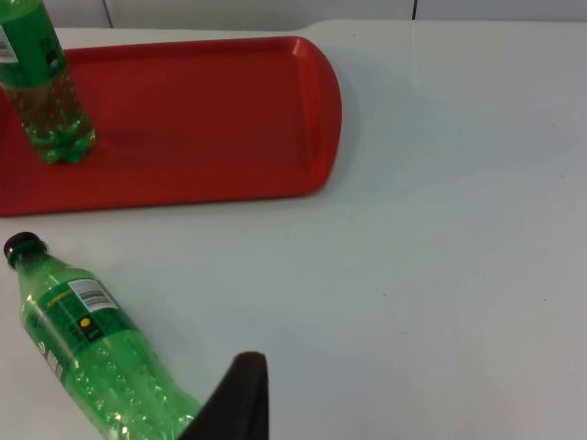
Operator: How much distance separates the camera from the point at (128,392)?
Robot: The camera is separated from the point at (128,392) by 361 mm.
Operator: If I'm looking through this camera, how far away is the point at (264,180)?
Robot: Measured from the camera, the point at (264,180) is 539 mm away.
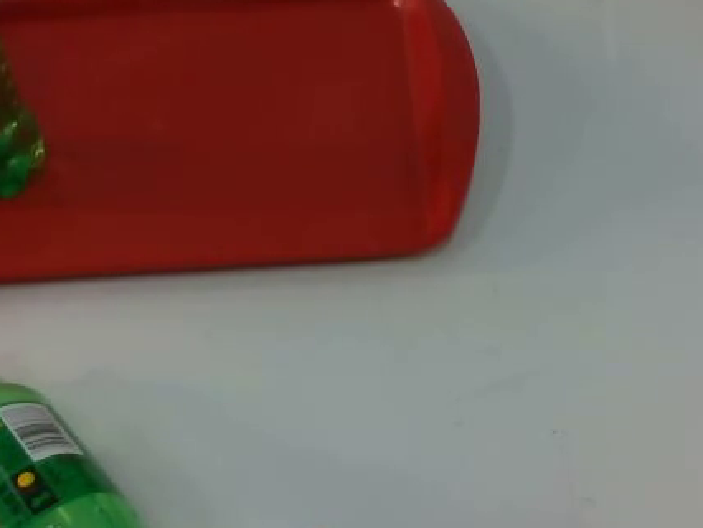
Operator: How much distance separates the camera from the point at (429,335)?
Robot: The camera is separated from the point at (429,335) by 491 mm.
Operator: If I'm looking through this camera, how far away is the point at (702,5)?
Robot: Measured from the camera, the point at (702,5) is 662 mm away.
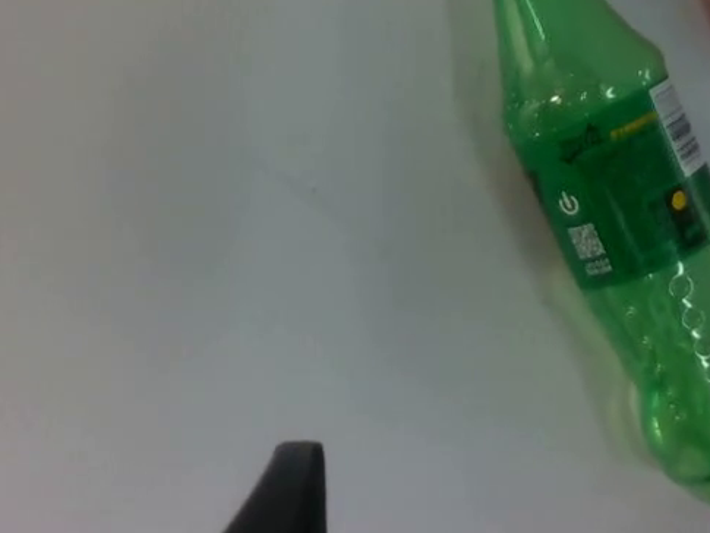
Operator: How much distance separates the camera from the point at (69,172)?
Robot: The camera is separated from the point at (69,172) by 301 mm.
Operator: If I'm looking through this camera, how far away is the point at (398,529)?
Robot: Measured from the camera, the point at (398,529) is 332 mm away.
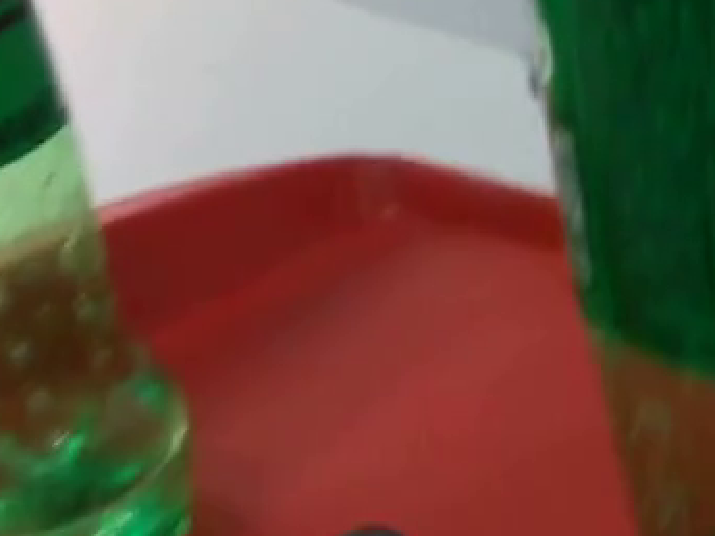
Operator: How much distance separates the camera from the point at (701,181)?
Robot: The camera is separated from the point at (701,181) by 120 mm.
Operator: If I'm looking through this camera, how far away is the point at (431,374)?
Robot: Measured from the camera, the point at (431,374) is 315 mm away.
